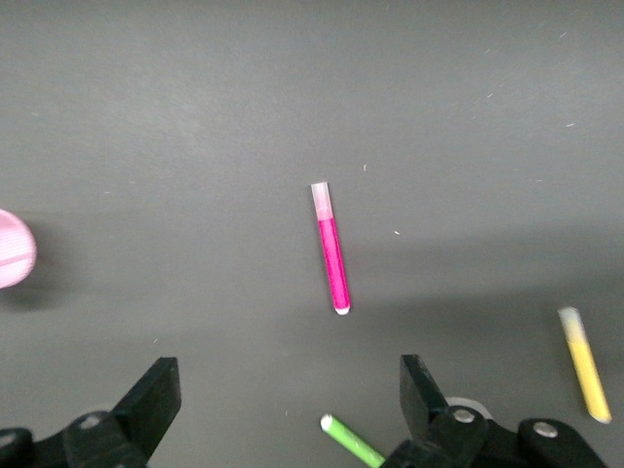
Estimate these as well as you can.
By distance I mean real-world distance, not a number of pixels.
d(the spot at pixel (609, 280), the spot at pixel (253, 41)) - 43.2 centimeters
lens-to-spot at pixel (386, 266) distance - 38.6 centimeters
the spot at pixel (319, 261) z-depth - 38.4 centimeters
the spot at pixel (609, 280) z distance from camera - 39.1 centimeters
